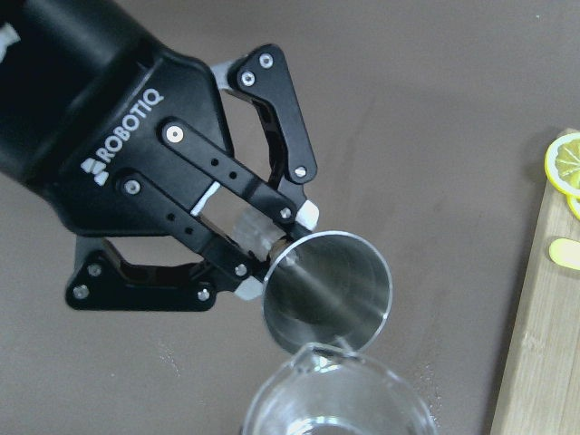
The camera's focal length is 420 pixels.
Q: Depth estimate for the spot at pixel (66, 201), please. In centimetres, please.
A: Approximately 15.0 cm
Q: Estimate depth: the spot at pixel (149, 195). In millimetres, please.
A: Approximately 154 mm
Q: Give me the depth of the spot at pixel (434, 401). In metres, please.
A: Approximately 0.337 m
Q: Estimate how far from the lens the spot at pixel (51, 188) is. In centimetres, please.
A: Approximately 14.8 cm
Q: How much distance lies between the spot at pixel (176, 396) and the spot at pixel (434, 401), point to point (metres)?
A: Approximately 0.211 m
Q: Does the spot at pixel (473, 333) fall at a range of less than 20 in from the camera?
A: Yes
